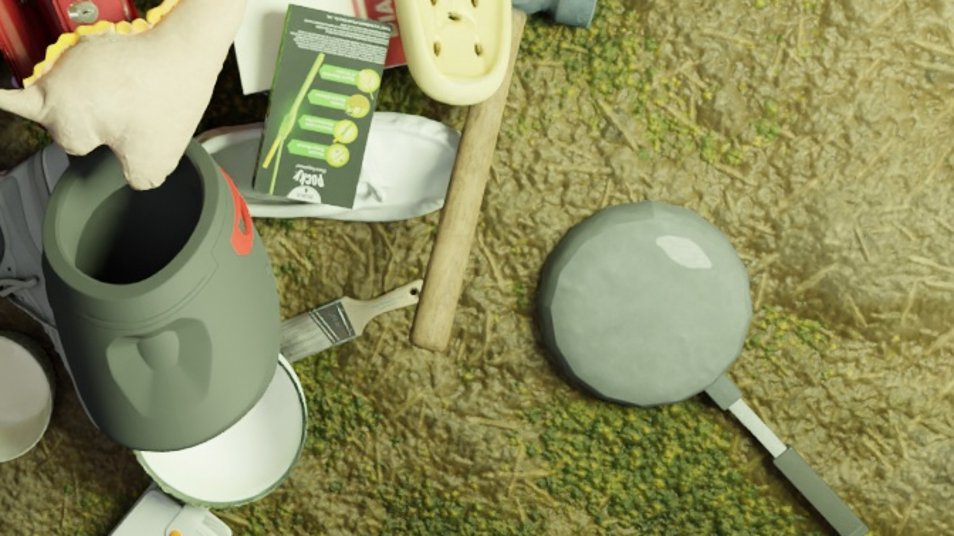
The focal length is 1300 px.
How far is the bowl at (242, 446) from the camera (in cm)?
111.4
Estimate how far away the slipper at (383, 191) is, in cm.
107.9
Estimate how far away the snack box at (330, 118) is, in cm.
101.8
